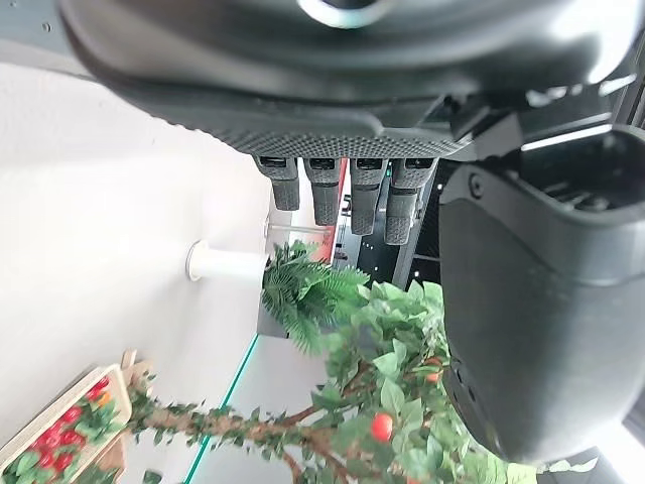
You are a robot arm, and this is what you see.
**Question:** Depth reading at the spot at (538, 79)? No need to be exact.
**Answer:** 0.05 meters.

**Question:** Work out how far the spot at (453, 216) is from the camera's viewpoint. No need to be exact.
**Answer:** 0.08 meters.

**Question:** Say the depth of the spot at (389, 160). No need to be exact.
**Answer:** 0.13 meters.

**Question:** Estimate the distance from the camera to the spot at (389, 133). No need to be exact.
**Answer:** 0.07 meters.

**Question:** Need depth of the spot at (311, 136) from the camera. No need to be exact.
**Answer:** 0.07 meters.

